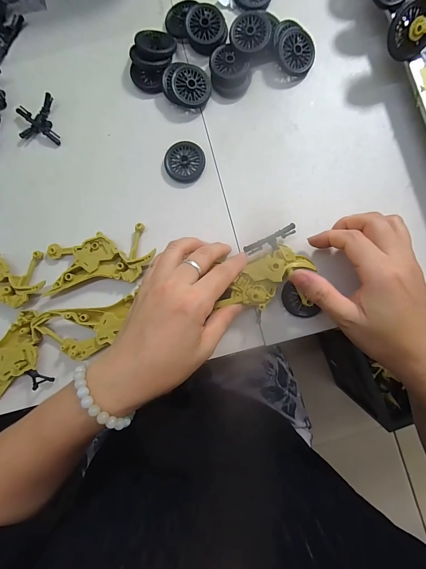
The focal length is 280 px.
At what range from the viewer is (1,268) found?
252mm

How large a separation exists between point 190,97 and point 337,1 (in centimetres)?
17.5

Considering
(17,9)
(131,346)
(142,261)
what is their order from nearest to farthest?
(131,346), (142,261), (17,9)

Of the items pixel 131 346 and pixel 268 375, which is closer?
pixel 131 346

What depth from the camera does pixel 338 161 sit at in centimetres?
26.3

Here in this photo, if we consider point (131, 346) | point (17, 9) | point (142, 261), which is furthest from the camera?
point (17, 9)

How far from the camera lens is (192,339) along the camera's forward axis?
188mm

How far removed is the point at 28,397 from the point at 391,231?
34.0 cm

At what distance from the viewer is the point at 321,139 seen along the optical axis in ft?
0.864

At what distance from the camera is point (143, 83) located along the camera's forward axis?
26.7cm

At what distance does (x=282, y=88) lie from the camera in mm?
267

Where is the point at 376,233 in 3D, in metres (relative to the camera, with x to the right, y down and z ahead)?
(0.124, -0.039, 0.210)

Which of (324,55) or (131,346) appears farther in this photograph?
(324,55)

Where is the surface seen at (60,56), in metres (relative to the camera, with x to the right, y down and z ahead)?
(-0.152, -0.227, 0.275)

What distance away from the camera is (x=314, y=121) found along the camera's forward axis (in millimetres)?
265

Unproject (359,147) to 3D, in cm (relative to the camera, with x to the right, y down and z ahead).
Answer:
(14.0, -13.0, 26.3)

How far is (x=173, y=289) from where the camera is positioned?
0.192 meters

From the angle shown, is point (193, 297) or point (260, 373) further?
point (260, 373)

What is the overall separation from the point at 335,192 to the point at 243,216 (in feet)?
0.293

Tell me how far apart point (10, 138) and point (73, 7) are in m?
0.149

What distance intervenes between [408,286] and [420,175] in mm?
136

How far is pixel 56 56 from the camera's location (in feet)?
0.902

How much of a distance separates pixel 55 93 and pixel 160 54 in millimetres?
108
